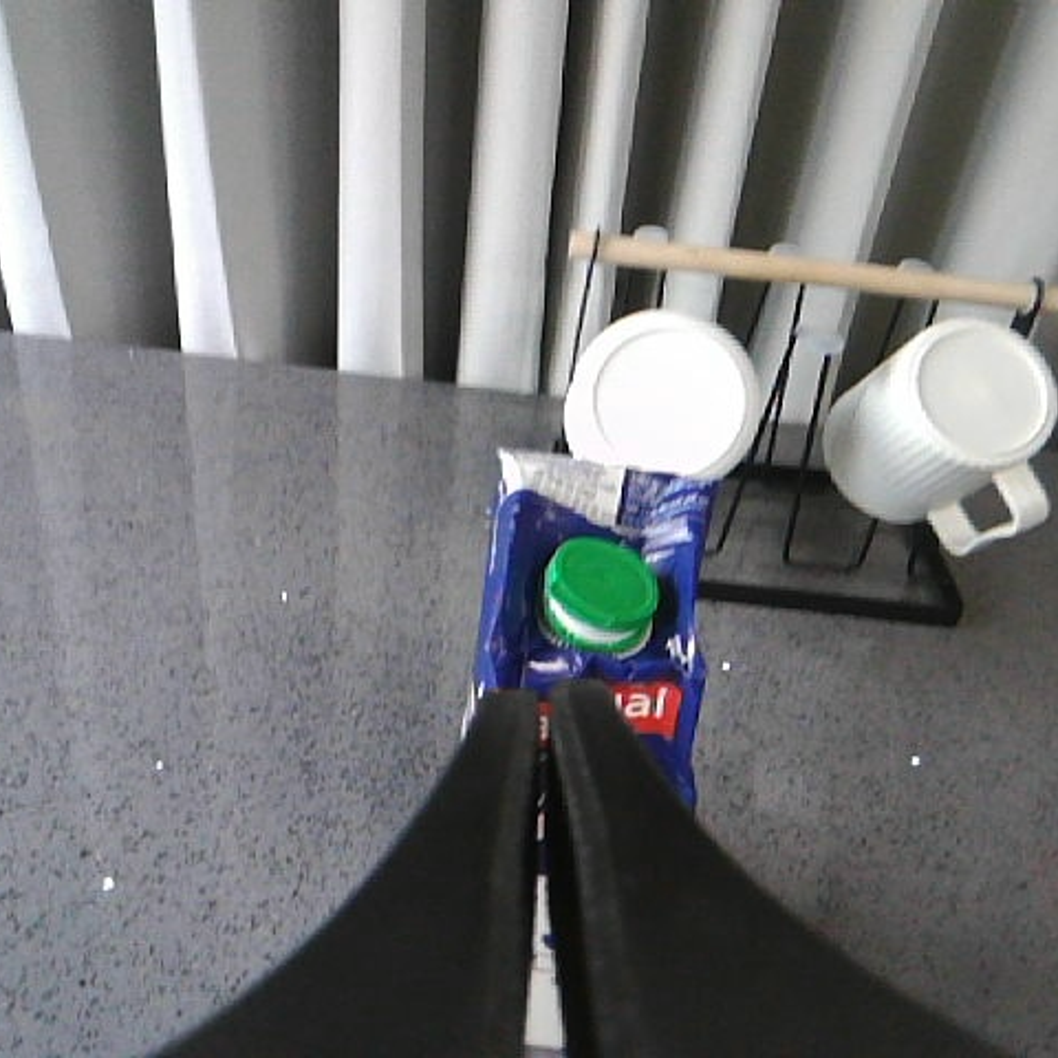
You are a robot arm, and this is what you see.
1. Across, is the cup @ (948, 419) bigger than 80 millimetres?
Yes
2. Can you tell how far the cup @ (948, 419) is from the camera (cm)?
The depth is 49.1 centimetres.
